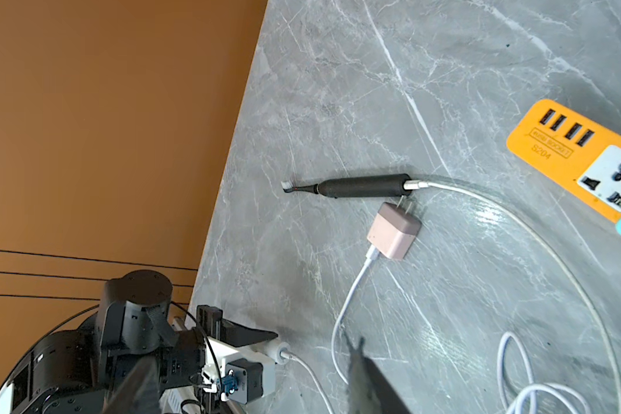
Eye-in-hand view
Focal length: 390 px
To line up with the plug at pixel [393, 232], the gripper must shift right.
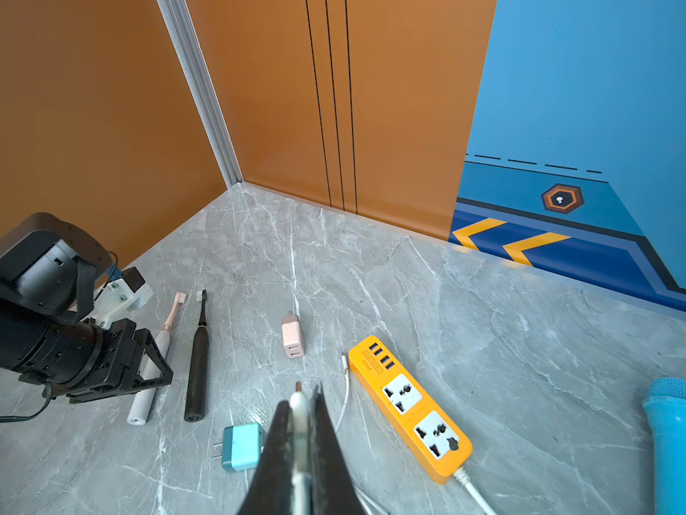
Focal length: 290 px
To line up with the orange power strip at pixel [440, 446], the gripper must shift right.
